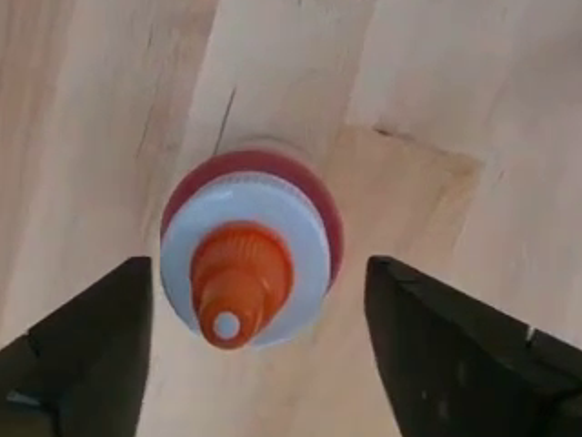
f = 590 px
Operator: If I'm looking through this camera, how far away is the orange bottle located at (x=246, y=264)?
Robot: 82 mm
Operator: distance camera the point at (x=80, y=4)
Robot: 176 mm
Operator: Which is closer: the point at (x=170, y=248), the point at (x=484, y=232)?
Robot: the point at (x=170, y=248)
